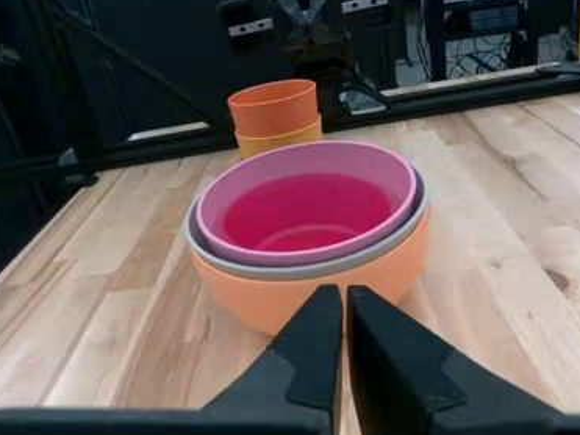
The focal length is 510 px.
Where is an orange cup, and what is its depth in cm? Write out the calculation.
Position in the image: (275, 108)
Endpoints: (233, 115), (316, 102)
Size in pixels = sqrt((316 - 233)^2 + (115 - 102)^2) = 84 px
Actual size: about 7.5 cm
Depth = focal length * actual size / size in pixels = 510 * 7.5 / 84 = 45.5 cm
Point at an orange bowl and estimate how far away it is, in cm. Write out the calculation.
Position in the image: (261, 301)
Endpoints: (213, 296), (424, 258)
Size in pixels = sqrt((424 - 213)^2 + (296 - 258)^2) = 214 px
Actual size: about 13.7 cm
Depth = focal length * actual size / size in pixels = 510 * 13.7 / 214 = 32.6 cm
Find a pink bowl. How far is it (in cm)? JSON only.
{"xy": [316, 197], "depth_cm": 40.7}
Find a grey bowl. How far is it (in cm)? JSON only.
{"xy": [302, 273], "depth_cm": 28.6}
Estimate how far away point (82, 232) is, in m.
0.57
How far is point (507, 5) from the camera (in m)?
2.60
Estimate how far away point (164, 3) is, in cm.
121.2
